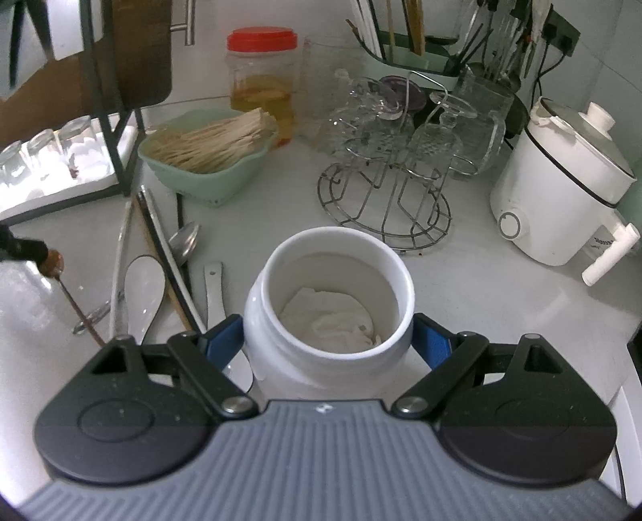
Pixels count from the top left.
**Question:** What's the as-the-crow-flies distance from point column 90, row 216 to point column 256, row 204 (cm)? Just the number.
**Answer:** 21.8

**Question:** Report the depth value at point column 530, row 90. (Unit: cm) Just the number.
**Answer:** 52.4

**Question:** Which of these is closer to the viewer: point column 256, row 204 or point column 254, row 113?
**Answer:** point column 254, row 113

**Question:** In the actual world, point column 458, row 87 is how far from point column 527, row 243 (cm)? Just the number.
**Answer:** 24.8

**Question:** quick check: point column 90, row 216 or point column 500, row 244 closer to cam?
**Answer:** point column 90, row 216

